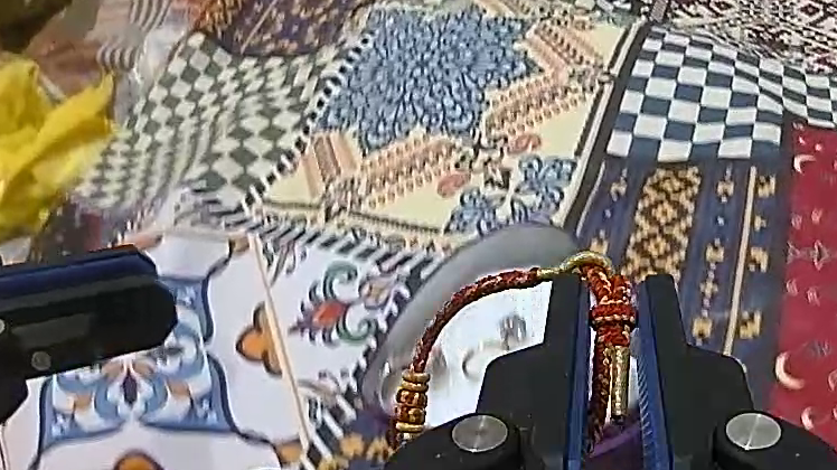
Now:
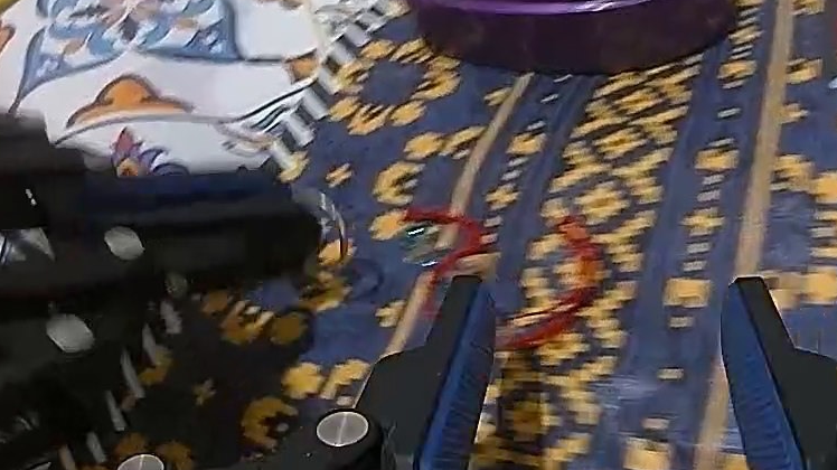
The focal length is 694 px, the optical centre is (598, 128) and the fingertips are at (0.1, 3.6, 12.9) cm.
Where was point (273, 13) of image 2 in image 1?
[258, 379]
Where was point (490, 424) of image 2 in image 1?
out of view
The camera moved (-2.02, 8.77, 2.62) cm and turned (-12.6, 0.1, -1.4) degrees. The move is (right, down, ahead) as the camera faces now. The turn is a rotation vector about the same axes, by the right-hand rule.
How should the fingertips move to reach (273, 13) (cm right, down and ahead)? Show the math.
In image 1: (258, 379)
Lens distortion: too large to triangulate
Depth: about 24.0 cm
Right of the camera: about -12.3 cm
Down from the camera: about -4.4 cm
From the fingertips = (right, down, depth) - fingertips = (-12.3, -4.4, 24.0) - (0.1, 3.6, 12.9) = (-12.4, -8.0, 11.1) cm
Is that point where the fingertips would close? no
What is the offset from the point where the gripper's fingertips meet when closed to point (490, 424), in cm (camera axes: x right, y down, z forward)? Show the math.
In image 1: out of view, so can't triangulate
Depth: about 13.1 cm
Right of the camera: about -2.2 cm
Down from the camera: about 6.0 cm
From the fingertips = (right, down, depth) - fingertips = (-2.2, 6.0, 13.1) - (0.1, 3.6, 12.9) = (-2.3, 2.4, 0.2) cm
Is that point where the fingertips would close? no
